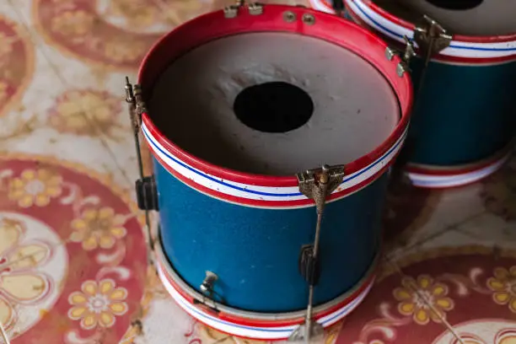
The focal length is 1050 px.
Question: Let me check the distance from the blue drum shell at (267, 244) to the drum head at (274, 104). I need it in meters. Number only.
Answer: 0.2

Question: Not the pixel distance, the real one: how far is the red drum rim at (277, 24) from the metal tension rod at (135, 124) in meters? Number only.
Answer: 0.3

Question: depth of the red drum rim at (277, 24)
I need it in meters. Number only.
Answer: 1.6

